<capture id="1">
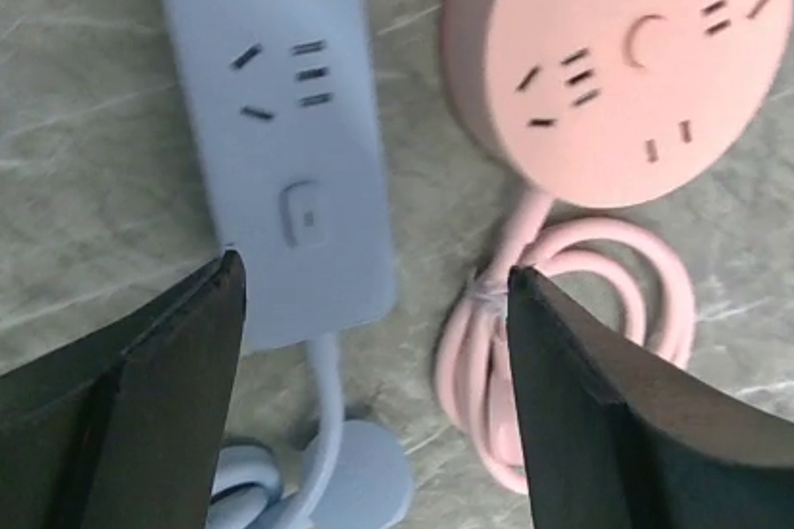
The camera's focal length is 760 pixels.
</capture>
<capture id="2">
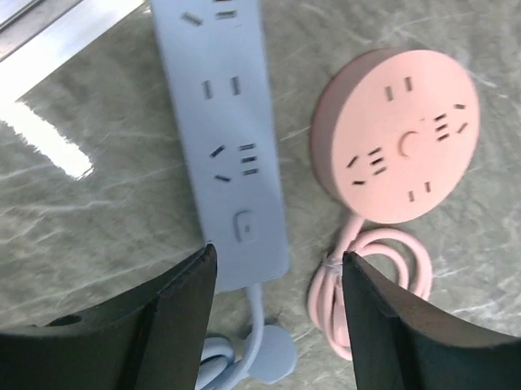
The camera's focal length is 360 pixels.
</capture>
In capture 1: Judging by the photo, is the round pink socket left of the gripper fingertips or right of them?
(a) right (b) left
a
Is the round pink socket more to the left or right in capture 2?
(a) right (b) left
a
